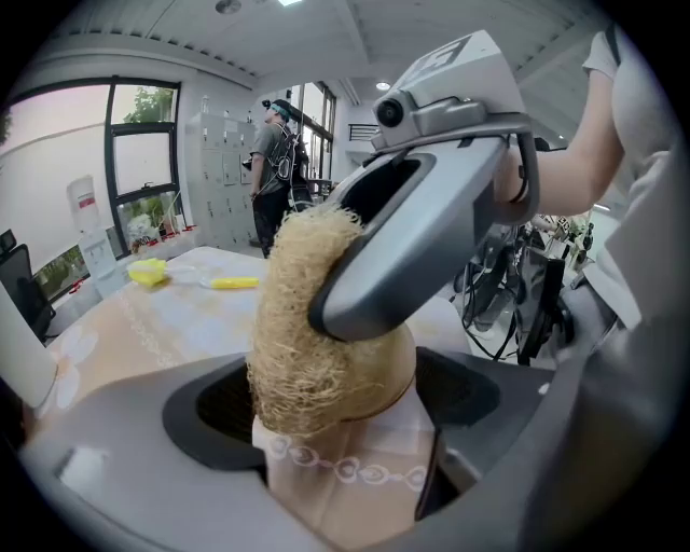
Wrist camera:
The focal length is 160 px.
From the camera's viewpoint, is point <221, 146> closer in than point <229, 243>? Answer: Yes
For this image, is the camera closer to point <244, 293> or not, when compared with point <192, 225>? Answer: Yes
Which one is deeper in the image, point <223, 145> or point <250, 236>? Answer: Point <250, 236>
Depth estimate for point <426, 327>, please. Answer: 0.19 m
